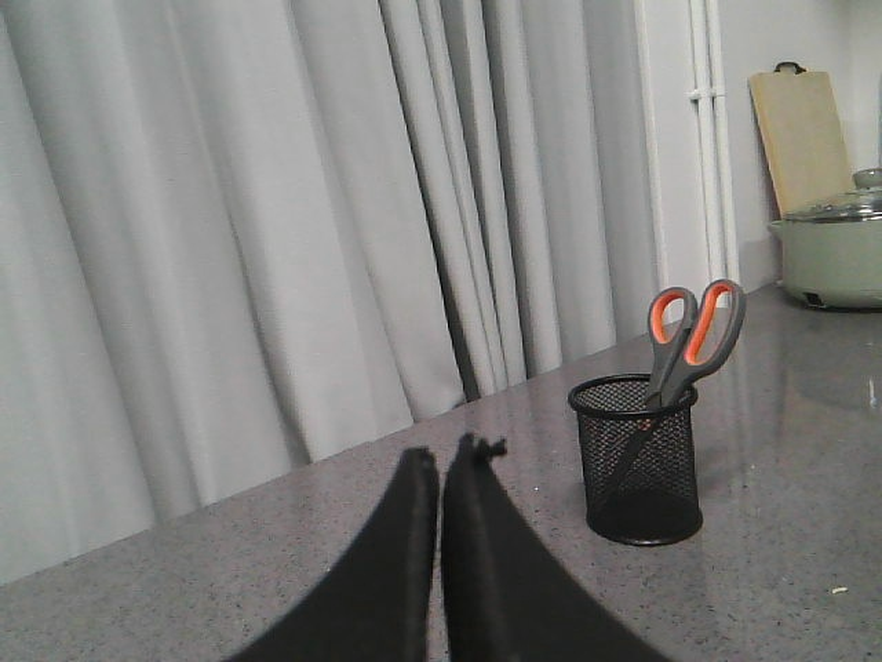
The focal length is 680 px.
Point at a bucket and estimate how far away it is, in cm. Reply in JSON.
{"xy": [637, 462], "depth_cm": 46.7}
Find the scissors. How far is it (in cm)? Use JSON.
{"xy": [692, 338], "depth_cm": 48.6}
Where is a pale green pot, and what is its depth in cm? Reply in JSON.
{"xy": [834, 254], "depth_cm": 96.9}
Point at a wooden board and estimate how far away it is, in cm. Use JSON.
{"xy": [800, 131], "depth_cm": 111.6}
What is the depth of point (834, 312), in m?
1.008
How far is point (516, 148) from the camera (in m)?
0.818
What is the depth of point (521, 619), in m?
0.067
